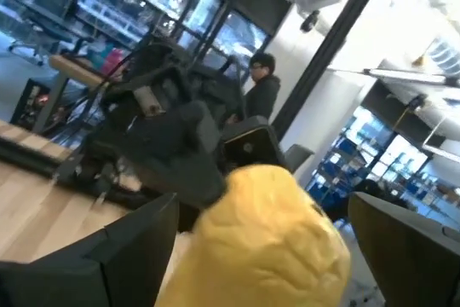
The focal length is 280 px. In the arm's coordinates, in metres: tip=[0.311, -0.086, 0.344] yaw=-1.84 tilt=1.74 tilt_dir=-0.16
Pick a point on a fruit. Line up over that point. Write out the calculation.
Fruit: at (266, 239)
Going straight down, the gripper lands: below the image
Offset right in the image ≈ 0.006 m
Offset up in the image ≈ -0.003 m
Image right, in the arm's axes = (cos(yaw), sin(yaw)) = (cos(-1.84), sin(-1.84)) = (-0.266, -0.964)
Image up, in the arm's axes = (-sin(yaw), cos(yaw)) = (0.964, -0.266)
Move = offset right × image right + offset up × image up = 0.006 × (-0.266, -0.964) + (-0.003) × (0.964, -0.266) = (-0.004, -0.005) m
Goal = tip + move = (0.311, -0.086) + (-0.004, -0.005) = (0.307, -0.091) m
Length of the move = √((-0.004)² + (-0.005)²) = 0.006 m
Lined up already (within 0.02 m)? 0.006 < 0.02, so yes
